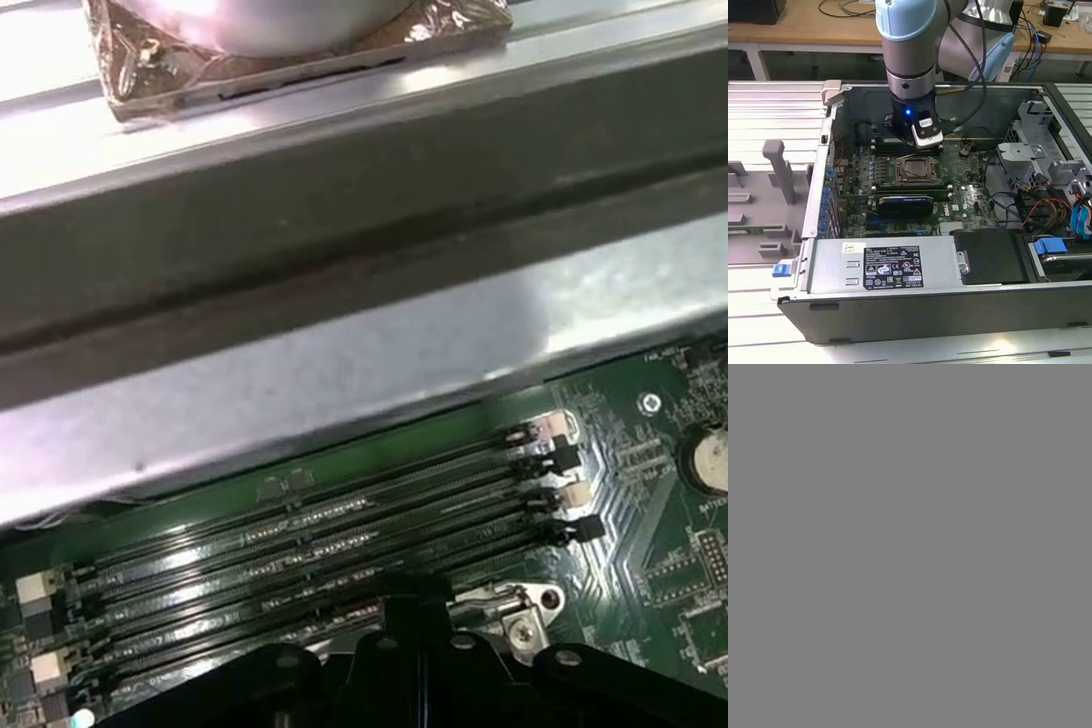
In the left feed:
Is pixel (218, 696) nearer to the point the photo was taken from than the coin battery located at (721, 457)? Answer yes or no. yes
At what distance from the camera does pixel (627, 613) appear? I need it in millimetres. Looks like 181 mm.
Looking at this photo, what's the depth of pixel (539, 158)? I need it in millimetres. Around 42 mm.
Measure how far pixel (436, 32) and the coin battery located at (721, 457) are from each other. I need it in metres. It comes to 0.187 m.
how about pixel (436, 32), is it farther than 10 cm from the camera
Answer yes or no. yes
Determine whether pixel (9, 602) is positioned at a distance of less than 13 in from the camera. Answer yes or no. yes
